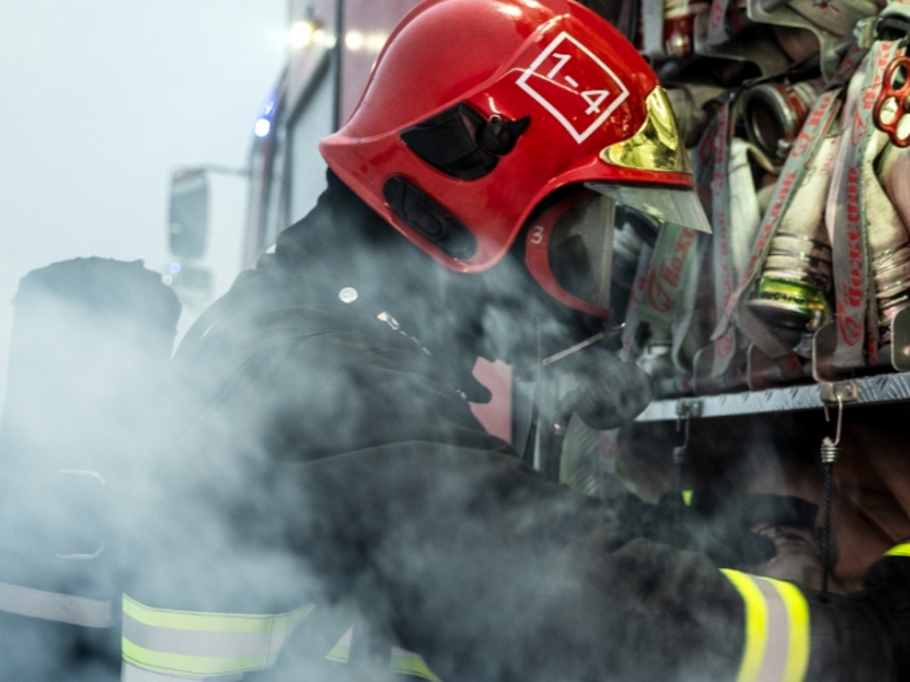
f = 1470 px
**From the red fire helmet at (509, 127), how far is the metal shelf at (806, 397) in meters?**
0.391 m

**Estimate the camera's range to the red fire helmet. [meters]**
1.383 m

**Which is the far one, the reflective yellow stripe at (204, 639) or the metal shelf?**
the metal shelf

